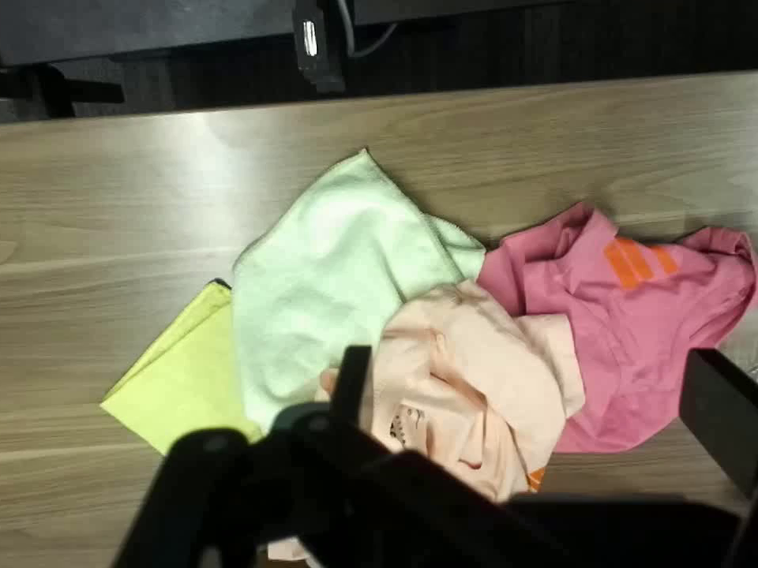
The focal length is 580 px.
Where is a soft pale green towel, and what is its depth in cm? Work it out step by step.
Pixel: (356, 253)
Opposite edges: (280, 218), (374, 344)
Size in the image = √((374 − 280)² + (344 − 218)²) = 157 px
Actual size ≈ 12.7 cm
Depth = focal length × actual size / size in the image = 580 × 12.7 / 157 = 46.9 cm
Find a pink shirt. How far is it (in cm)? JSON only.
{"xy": [654, 300], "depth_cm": 49.4}
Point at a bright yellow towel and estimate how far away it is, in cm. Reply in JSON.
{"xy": [174, 397], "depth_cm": 50.2}
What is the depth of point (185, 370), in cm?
49.6
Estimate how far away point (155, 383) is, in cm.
49.7
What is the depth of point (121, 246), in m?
0.467
